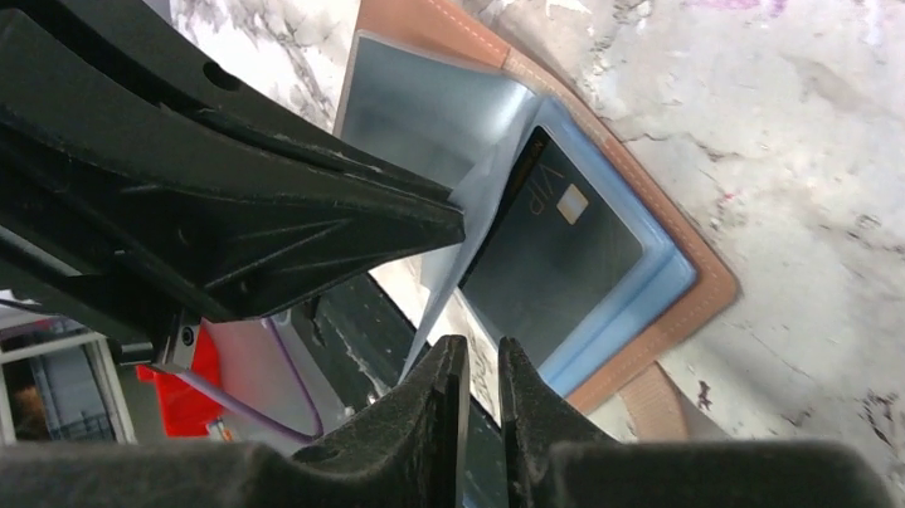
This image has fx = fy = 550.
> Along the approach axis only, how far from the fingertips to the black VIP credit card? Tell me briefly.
I'd say 4.3 cm.
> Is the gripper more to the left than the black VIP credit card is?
yep
